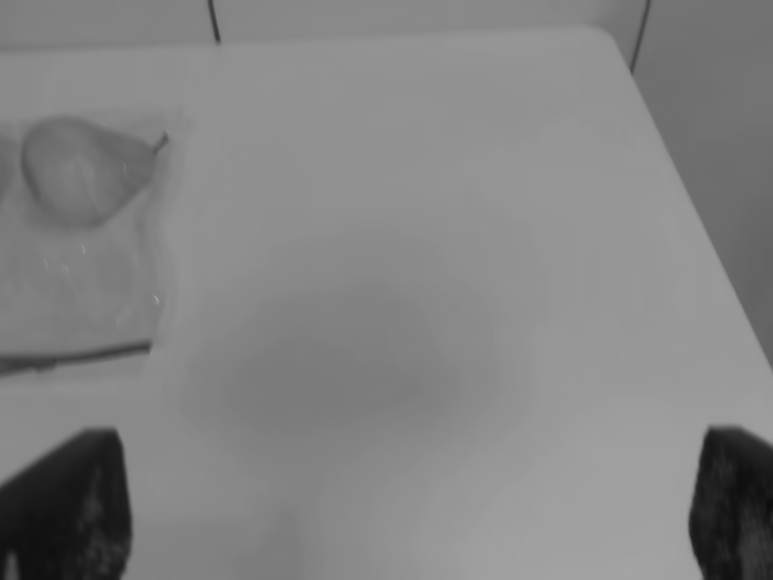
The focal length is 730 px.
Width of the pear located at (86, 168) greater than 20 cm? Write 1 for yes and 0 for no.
0
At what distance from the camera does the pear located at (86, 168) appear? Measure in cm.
46.1 cm
